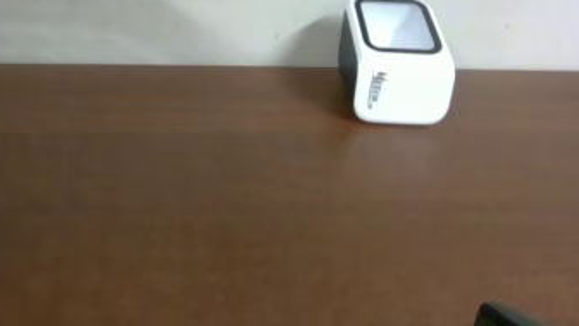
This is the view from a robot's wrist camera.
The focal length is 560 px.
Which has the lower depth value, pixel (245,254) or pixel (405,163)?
pixel (245,254)

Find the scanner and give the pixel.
(398,61)

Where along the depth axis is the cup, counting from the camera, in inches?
I don't see any cup in this image.

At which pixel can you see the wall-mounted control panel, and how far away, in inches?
I can't spot any wall-mounted control panel.

